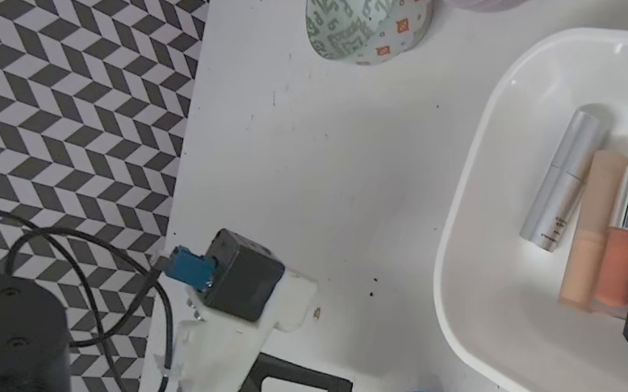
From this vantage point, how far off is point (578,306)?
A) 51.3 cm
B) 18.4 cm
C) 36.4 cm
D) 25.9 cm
D)

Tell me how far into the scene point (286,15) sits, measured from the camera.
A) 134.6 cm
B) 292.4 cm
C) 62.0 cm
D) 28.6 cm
C)

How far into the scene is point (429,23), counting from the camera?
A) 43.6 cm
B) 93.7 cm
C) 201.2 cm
A)

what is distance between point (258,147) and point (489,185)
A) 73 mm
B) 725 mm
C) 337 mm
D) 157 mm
C)

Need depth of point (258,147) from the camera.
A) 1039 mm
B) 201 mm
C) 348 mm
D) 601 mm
D)

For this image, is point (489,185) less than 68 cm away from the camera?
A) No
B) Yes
B)

